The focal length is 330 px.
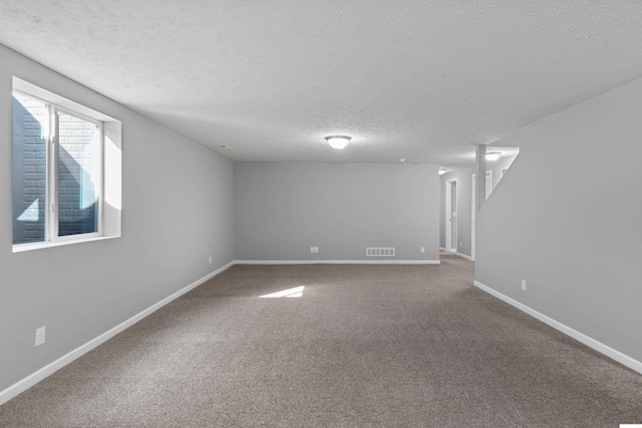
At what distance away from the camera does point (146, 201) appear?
3.97 metres

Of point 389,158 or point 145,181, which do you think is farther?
point 389,158

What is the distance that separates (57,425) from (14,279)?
3.37 ft

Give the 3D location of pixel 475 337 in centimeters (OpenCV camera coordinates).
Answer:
(154, 123, 323)

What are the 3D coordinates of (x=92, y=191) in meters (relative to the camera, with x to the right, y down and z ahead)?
(-2.32, -0.23, 3.39)

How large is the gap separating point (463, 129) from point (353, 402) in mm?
3723

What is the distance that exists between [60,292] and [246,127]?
270cm

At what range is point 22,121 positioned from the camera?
8.55 ft

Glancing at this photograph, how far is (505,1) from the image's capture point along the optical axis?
163 centimetres

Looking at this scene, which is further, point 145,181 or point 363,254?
point 363,254

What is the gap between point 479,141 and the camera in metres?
5.11

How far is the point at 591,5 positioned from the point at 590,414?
2.36 m

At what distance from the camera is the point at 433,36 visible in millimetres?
1992

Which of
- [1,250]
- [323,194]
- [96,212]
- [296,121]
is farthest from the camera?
[323,194]

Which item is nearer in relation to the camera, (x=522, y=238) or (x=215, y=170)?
(x=522, y=238)

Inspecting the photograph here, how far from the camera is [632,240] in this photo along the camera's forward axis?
2625 millimetres

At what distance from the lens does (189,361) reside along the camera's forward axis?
9.13ft

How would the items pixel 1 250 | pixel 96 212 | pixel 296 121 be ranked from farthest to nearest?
1. pixel 296 121
2. pixel 96 212
3. pixel 1 250

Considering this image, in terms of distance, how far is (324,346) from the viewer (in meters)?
3.05

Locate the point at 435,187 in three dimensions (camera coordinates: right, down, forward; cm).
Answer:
(270, -63, 765)

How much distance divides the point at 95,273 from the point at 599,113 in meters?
4.89

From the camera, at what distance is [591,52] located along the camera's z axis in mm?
2143

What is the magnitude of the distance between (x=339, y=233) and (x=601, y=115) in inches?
212
